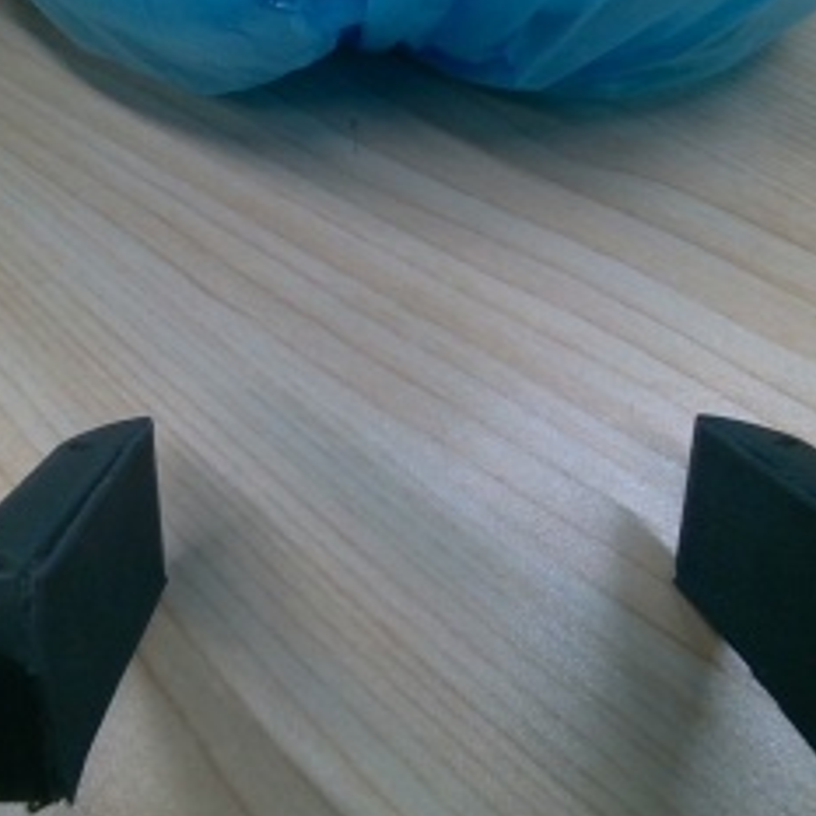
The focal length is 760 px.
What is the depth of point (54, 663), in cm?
6.2
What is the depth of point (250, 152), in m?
0.147
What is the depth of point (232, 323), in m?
0.127
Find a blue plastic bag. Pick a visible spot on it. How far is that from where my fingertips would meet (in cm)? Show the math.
Where the fingertips would meet: at (412, 446), depth ≈ 11.2 cm
Blue plastic bag: at (579, 40), depth ≈ 11.7 cm
Ahead = object depth − fingertip depth = 11.7 − 11.2 = 0.5 cm
Right of the fingertips ≈ 2.6 cm
Down from the fingertips ≈ -6.2 cm
Straight-line distance = √(ahead² + right² + down²) = √(0.5² + 2.6² + (-6.2)²) = 6.7 cm
